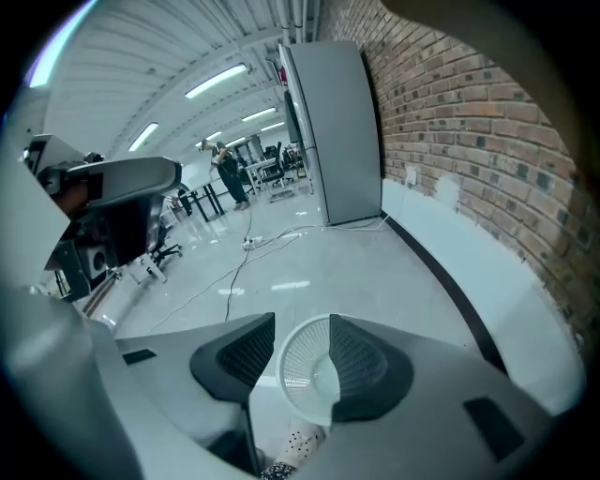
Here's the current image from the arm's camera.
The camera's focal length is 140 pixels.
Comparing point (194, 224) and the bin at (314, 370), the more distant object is point (194, 224).
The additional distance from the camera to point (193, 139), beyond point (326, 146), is 91.8 inches.
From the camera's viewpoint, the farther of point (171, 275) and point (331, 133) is point (171, 275).
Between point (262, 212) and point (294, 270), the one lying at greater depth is point (262, 212).
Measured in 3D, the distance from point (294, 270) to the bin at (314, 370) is 23.6 inches.
